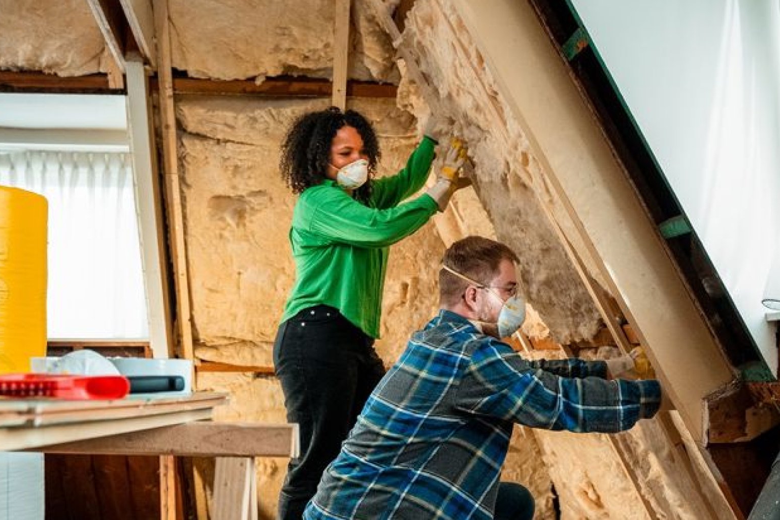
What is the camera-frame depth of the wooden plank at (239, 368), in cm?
413.7
